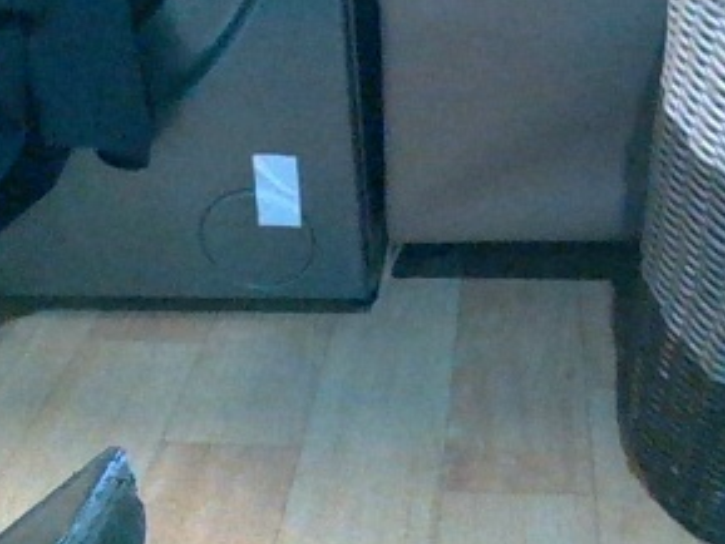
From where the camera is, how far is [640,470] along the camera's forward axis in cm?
85.1

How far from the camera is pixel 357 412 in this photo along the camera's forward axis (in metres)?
0.94

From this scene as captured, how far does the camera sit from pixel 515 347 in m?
1.00

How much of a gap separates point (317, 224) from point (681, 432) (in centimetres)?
40.2

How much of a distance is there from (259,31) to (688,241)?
0.41 metres

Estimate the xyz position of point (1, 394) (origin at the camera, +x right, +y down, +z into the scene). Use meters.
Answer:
(-0.345, 0.118, 0.994)

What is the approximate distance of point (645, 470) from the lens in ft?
2.68

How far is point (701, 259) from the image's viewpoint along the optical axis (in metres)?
0.68

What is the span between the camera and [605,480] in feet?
2.82

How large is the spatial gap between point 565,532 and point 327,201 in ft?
1.23

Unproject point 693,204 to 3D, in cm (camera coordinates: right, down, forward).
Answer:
(23.1, -4.7, 68.0)

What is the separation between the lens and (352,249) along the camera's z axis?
993 mm

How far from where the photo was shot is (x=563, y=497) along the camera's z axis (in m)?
0.85

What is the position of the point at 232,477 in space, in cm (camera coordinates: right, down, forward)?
(-11.1, 17.8, 88.3)

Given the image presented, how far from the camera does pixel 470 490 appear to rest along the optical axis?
864 mm
